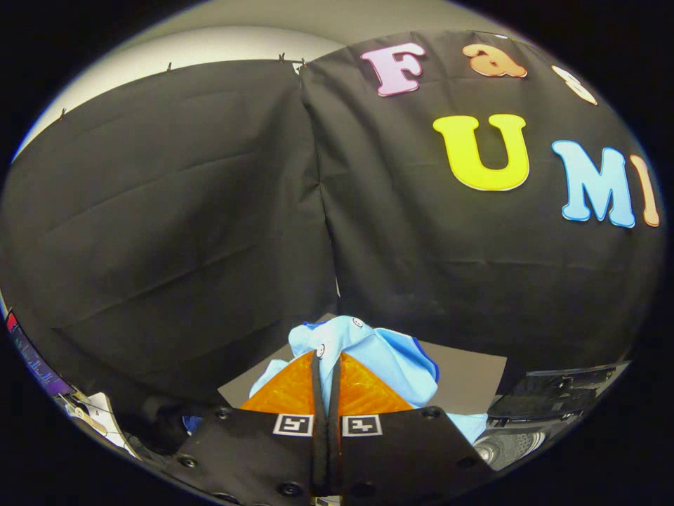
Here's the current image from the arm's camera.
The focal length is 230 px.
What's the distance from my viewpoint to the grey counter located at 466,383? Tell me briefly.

The distance from the camera to the grey counter located at 466,383 is 23.7 centimeters.

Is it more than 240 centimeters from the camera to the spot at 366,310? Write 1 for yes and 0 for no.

0

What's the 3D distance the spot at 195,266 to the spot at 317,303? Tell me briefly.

The estimated distance from the spot at 317,303 to the spot at 195,266 is 51.0 centimeters.

